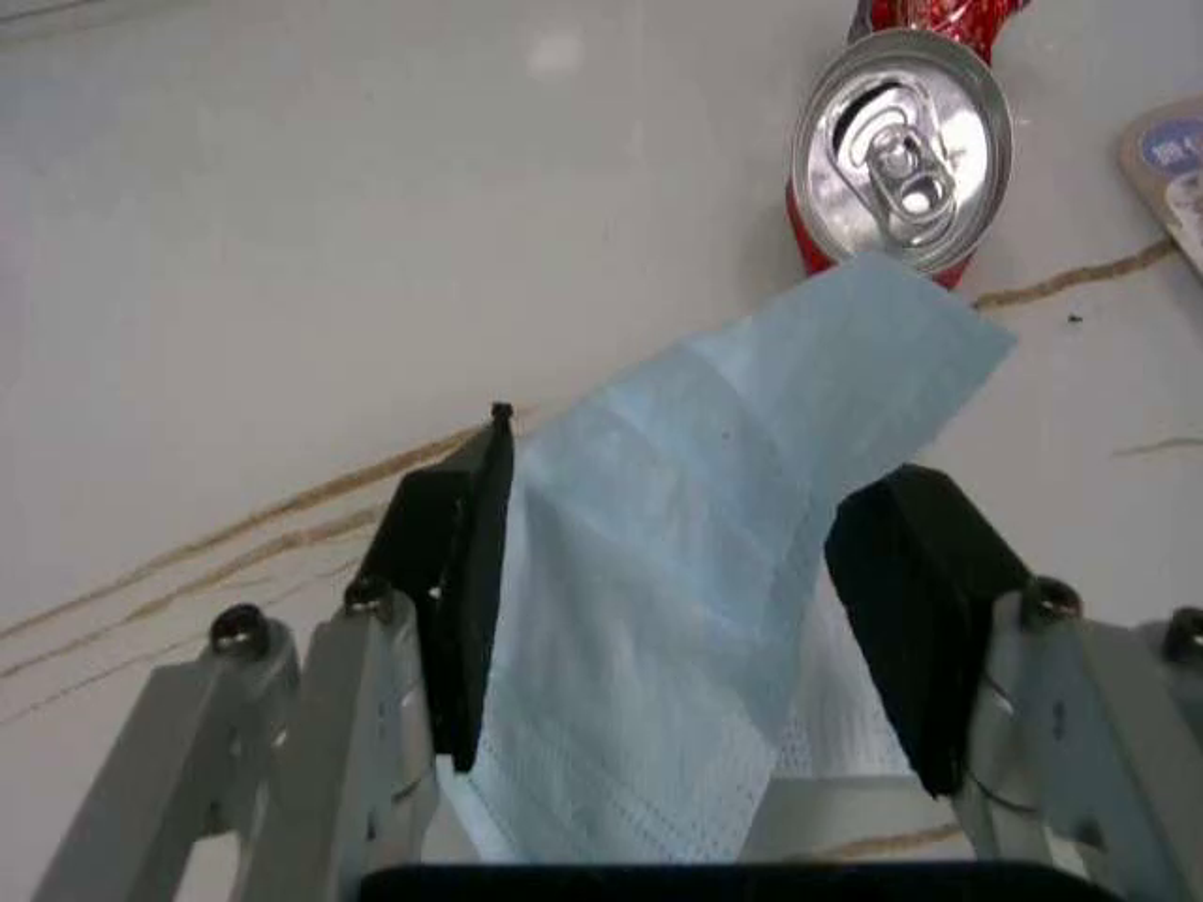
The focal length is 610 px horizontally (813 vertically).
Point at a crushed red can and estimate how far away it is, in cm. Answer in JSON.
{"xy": [899, 155], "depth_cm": 14.5}
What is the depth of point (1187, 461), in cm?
13.4
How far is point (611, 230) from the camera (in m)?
0.20
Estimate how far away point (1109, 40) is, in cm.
20.9
